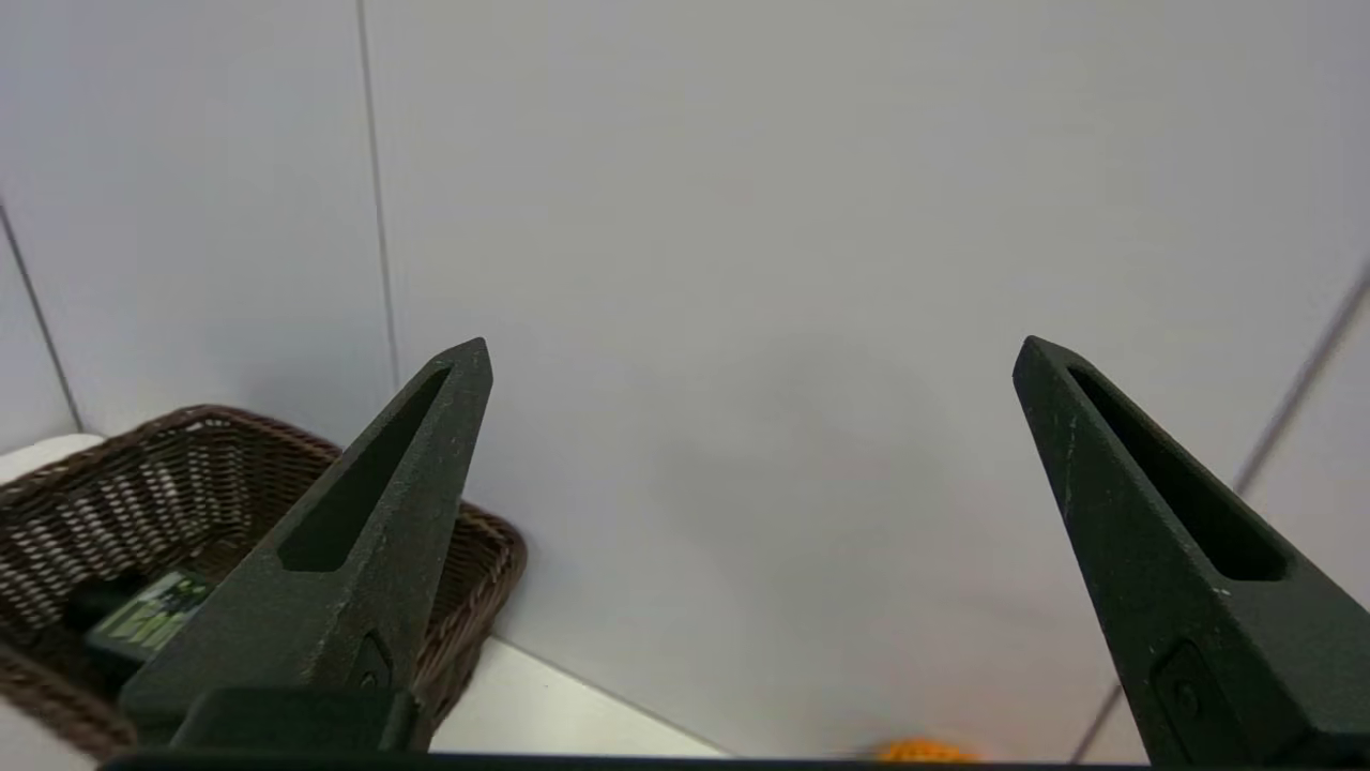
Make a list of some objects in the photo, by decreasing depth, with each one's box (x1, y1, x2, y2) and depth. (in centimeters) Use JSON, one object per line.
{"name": "brown wicker basket", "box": [0, 406, 527, 760], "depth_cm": 49.7}
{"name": "green and black box", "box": [85, 569, 214, 683], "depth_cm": 38.9}

